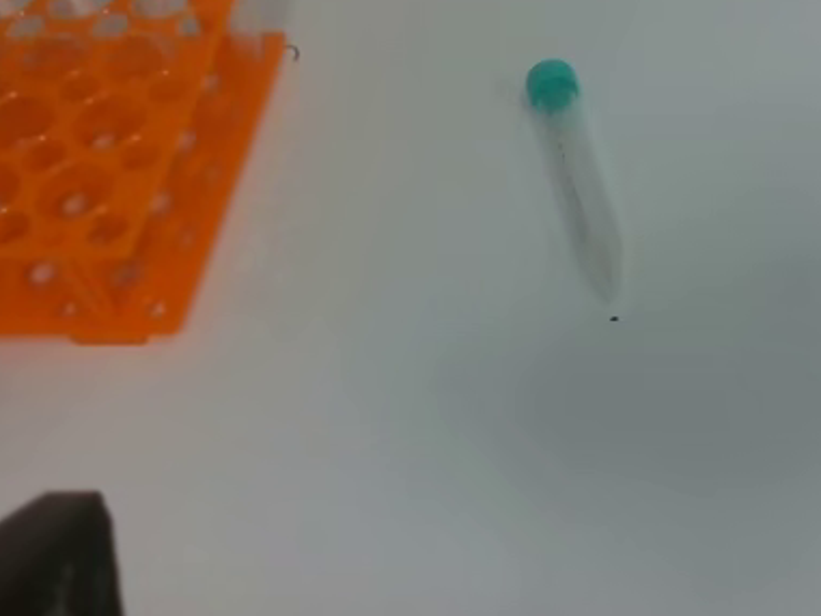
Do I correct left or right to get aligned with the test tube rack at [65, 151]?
Left
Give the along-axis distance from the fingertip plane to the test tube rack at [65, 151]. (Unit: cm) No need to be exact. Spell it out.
Thirty-eight centimetres
